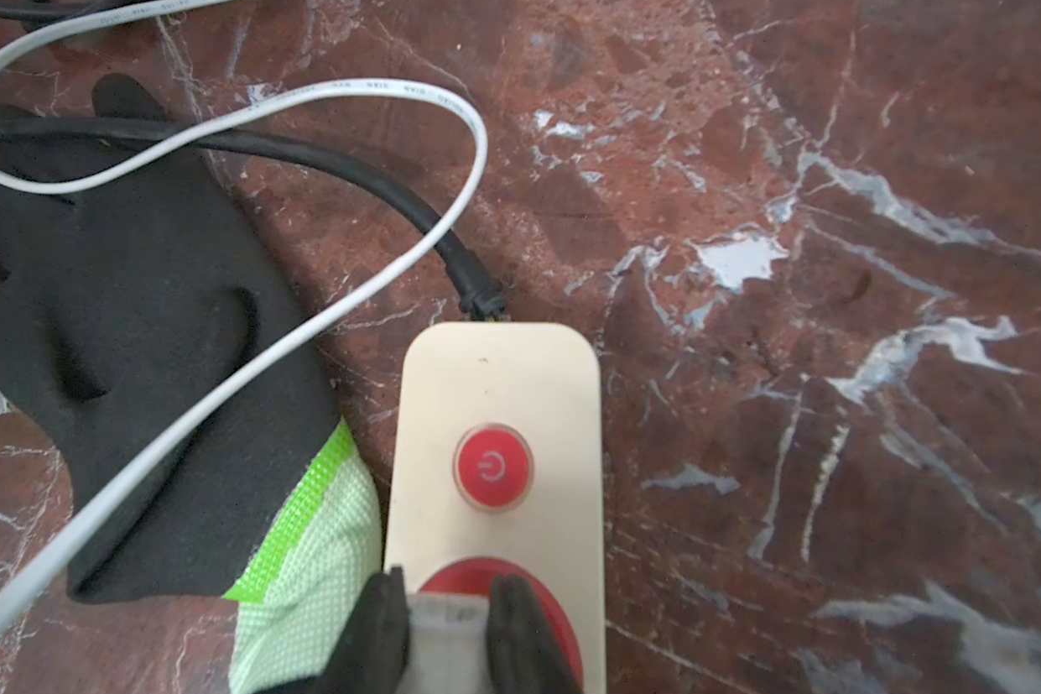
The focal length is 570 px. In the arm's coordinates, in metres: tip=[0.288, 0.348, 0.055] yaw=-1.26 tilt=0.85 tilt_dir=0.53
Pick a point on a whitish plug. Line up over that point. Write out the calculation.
Whitish plug: pixel (441, 675)
Where the gripper would land: (446, 597)
Offset right in the picture ≈ 0.003 m
Offset up in the picture ≈ -0.006 m
Picture right, in the arm's axes = (cos(yaw), sin(yaw)) = (cos(-1.26), sin(-1.26)) = (0.306, -0.952)
Picture up, in the arm's axes = (-sin(yaw), cos(yaw)) = (0.952, 0.306)
Move = offset right × picture right + offset up × picture up = 0.003 × (0.306, -0.952) + (-0.006) × (0.952, 0.306) = (-0.005, -0.005) m
Goal = tip + move = (0.288, 0.348) + (-0.005, -0.005) = (0.283, 0.343) m
Length of the move = √((-0.005)² + (-0.005)²) = 0.007 m
Lined up already (within 0.02 m)? 0.007 < 0.02, so yes
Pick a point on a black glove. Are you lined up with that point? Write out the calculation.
Black glove: pixel (110, 289)
Where the gripper would land: (446, 597)
Offset right in the picture ≈ -0.122 m
Offset up in the picture ≈ 0.074 m
Picture right, in the arm's axes = (cos(yaw), sin(yaw)) = (cos(-1.26), sin(-1.26)) = (0.306, -0.952)
Picture up, in the arm's axes = (-sin(yaw), cos(yaw)) = (0.952, 0.306)
Move = offset right × picture right + offset up × picture up = -0.122 × (0.306, -0.952) + 0.074 × (0.952, 0.306) = (0.033, 0.139) m
Goal = tip + move = (0.288, 0.348) + (0.033, 0.139) = (0.321, 0.487) m
Length of the move = √(0.033² + 0.139²) = 0.143 m
Lined up (within 0.02 m)? 0.143 ≥ 0.02, so no
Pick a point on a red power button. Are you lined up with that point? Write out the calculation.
Red power button: pixel (492, 467)
Where the gripper would land: (446, 597)
Offset right in the picture ≈ 0.005 m
Offset up in the picture ≈ 0.021 m
Picture right, in the arm's axes = (cos(yaw), sin(yaw)) = (cos(-1.26), sin(-1.26)) = (0.306, -0.952)
Picture up, in the arm's axes = (-sin(yaw), cos(yaw)) = (0.952, 0.306)
Move = offset right × picture right + offset up × picture up = 0.005 × (0.306, -0.952) + 0.021 × (0.952, 0.306) = (0.022, 0.002) m
Goal = tip + move = (0.288, 0.348) + (0.022, 0.002) = (0.310, 0.350) m
Length of the move = √(0.022² + 0.002²) = 0.022 m
Lined up (within 0.02 m)? 0.022 ≥ 0.02, so no
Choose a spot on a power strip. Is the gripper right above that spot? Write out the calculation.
Power strip: pixel (497, 378)
Where the gripper would land: (446, 597)
Offset right in the picture ≈ 0.006 m
Offset up in the picture ≈ 0.039 m
Picture right, in the arm's axes = (cos(yaw), sin(yaw)) = (cos(-1.26), sin(-1.26)) = (0.306, -0.952)
Picture up, in the arm's axes = (-sin(yaw), cos(yaw)) = (0.952, 0.306)
Move = offset right × picture right + offset up × picture up = 0.006 × (0.306, -0.952) + 0.039 × (0.952, 0.306) = (0.039, 0.006) m
Goal = tip + move = (0.288, 0.348) + (0.039, 0.006) = (0.327, 0.354) m
Length of the move = √(0.039² + 0.006²) = 0.039 m
Lined up (within 0.02 m)? 0.039 ≥ 0.02, so no
